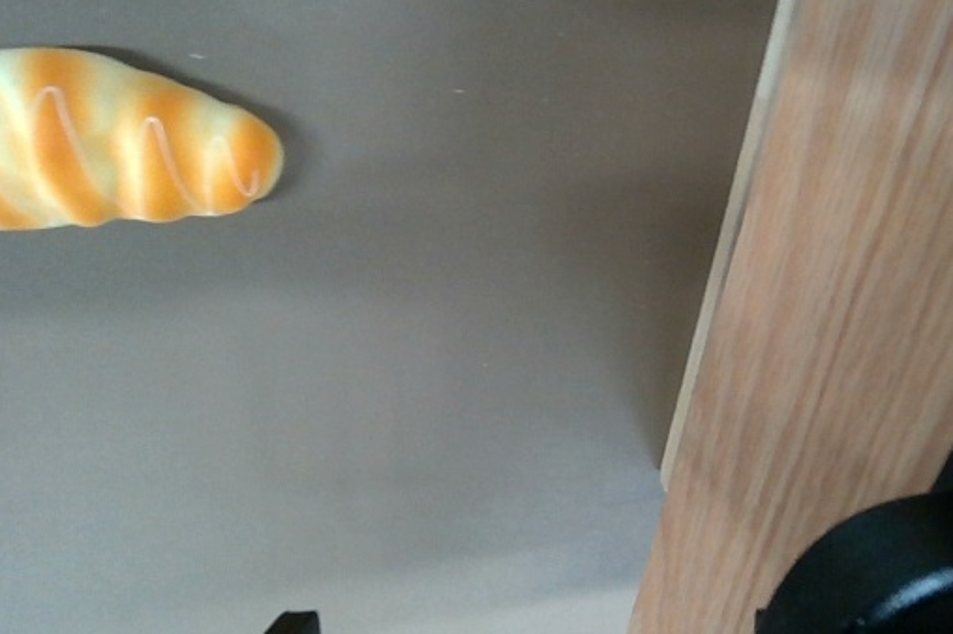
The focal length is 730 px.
The Euclidean distance from the gripper fingertips to the bread-like toy seen at (111, 139) is 21.2 centimetres.
